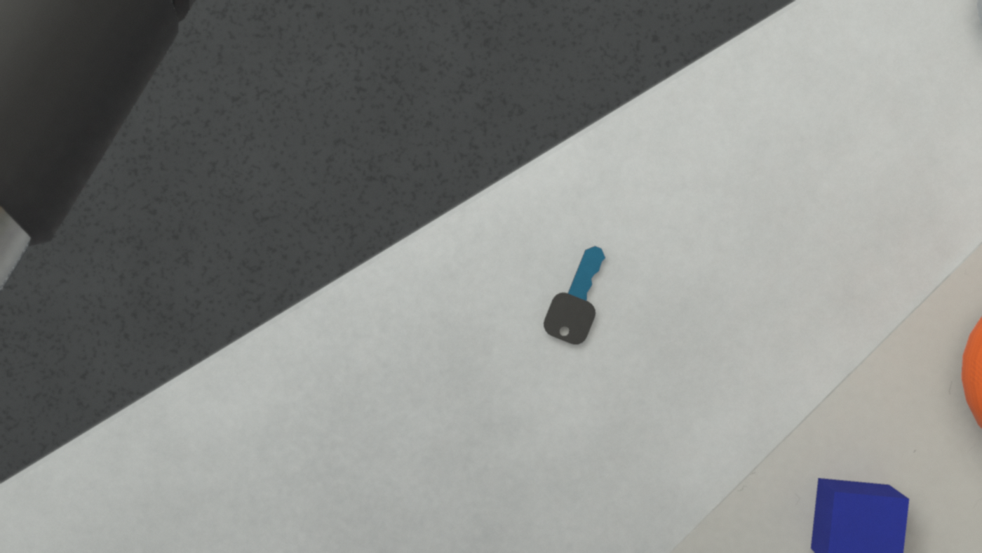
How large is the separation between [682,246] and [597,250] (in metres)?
0.04

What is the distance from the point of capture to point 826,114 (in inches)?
23.52

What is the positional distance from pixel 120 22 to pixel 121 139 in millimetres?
1081

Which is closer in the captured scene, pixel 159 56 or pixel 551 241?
pixel 159 56

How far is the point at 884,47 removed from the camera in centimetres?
59.6

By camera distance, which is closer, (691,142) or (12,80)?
(12,80)

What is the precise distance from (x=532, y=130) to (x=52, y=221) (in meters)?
1.05

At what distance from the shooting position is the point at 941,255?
1.970 feet

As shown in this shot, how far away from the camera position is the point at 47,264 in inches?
51.07

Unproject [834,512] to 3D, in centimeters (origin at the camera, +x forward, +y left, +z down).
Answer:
(57.4, -13.3, 9.1)

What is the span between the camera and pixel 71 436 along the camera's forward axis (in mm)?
1305

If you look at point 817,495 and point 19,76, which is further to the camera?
point 817,495

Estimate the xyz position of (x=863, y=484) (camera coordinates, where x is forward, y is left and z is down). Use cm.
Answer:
(59.6, -14.9, 8.3)

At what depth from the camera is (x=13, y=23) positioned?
23.0cm

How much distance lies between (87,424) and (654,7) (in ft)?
2.02

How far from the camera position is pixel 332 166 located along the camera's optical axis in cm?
129.3

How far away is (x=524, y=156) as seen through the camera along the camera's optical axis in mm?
1293
